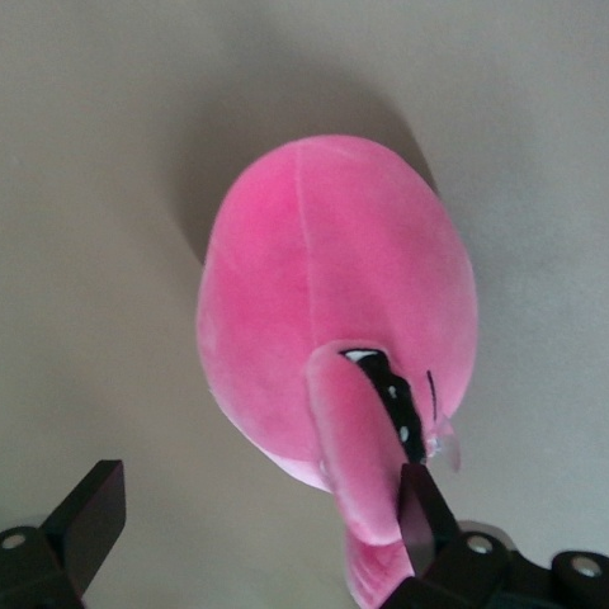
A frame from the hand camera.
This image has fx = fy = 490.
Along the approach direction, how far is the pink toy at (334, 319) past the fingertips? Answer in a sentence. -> The fingertips would draw level with the pink toy at (334, 319) after a forward move of 0.8 inches.
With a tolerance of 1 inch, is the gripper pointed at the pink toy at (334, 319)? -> No
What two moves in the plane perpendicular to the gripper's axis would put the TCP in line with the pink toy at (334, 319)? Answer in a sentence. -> Aligning the claw with the pink toy at (334, 319) in gripper coordinates takes 1.0 inches right and 2.3 inches up.
